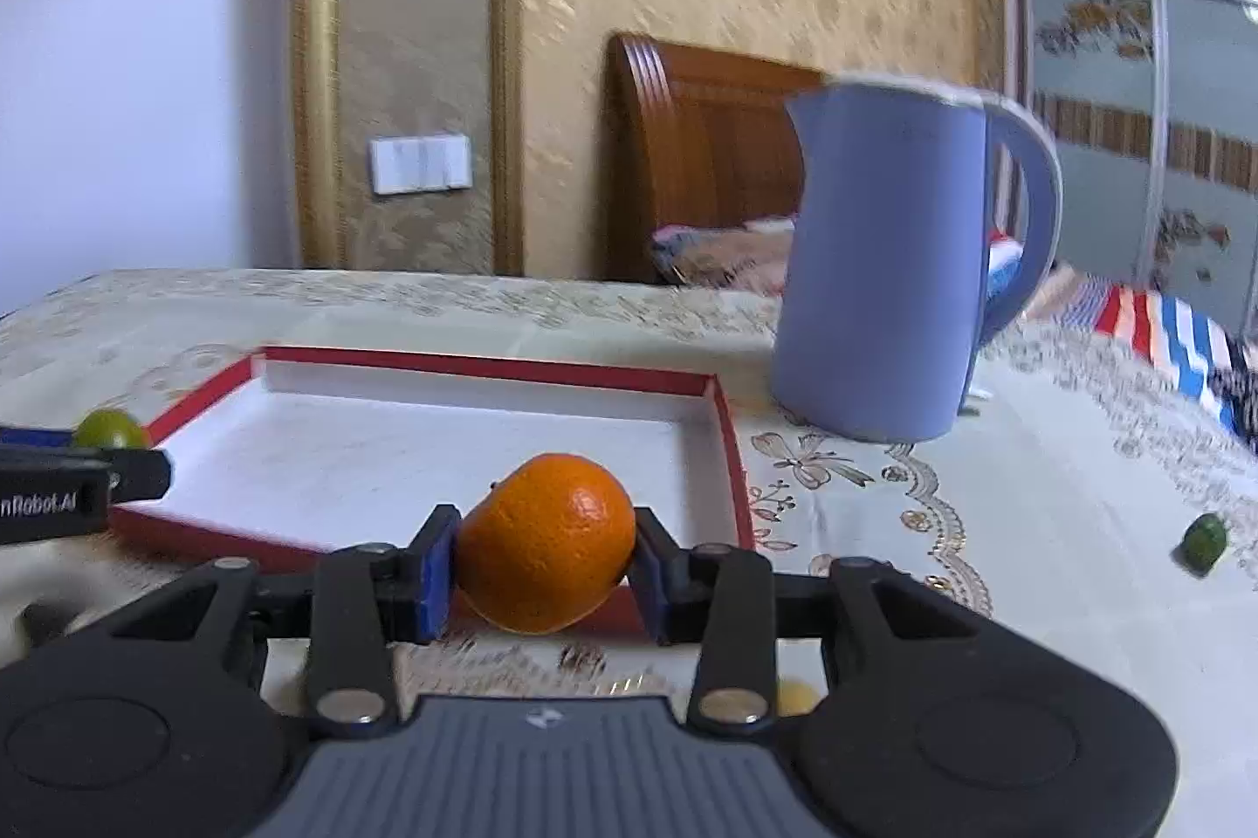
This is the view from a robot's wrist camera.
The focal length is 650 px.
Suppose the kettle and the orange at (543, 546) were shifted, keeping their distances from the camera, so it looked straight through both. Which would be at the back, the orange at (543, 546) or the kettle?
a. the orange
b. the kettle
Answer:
b
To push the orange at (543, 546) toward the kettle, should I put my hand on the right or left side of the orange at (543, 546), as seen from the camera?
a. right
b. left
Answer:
b
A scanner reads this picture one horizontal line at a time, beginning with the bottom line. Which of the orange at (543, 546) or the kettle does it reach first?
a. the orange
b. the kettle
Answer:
a
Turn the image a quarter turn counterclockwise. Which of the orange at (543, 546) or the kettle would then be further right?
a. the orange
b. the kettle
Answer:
a
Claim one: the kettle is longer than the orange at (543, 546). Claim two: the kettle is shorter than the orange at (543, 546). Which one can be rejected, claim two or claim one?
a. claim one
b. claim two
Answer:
b
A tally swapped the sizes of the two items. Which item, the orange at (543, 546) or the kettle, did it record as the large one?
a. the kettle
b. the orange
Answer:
b
